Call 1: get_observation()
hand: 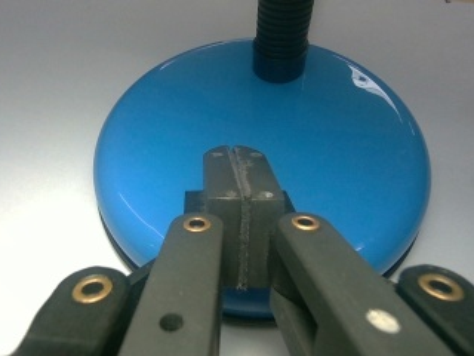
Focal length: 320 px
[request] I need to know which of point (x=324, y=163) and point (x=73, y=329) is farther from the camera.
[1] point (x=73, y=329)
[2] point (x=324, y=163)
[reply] 2
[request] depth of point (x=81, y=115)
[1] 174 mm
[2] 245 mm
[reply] 1
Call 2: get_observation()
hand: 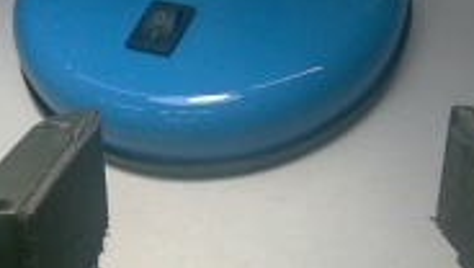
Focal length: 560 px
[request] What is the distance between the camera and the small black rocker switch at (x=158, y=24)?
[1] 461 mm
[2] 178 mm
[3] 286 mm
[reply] 2
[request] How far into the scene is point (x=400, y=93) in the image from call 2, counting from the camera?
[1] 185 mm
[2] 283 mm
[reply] 1
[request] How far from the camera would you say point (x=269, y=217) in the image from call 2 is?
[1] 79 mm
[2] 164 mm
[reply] 2
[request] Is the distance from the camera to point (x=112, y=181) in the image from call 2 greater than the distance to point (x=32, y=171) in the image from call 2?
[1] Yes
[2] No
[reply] 1
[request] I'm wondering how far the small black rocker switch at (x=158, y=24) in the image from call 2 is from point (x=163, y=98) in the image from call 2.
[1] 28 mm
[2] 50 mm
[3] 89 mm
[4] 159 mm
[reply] 1
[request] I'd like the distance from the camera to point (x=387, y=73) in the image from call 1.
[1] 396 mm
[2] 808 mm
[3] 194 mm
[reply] 3
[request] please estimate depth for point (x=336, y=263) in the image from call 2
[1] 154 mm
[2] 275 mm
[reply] 1
